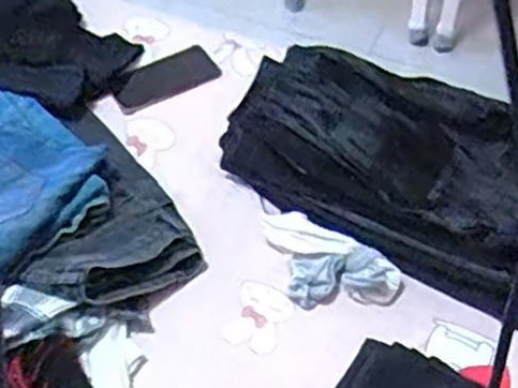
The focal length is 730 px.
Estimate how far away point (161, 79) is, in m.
1.178
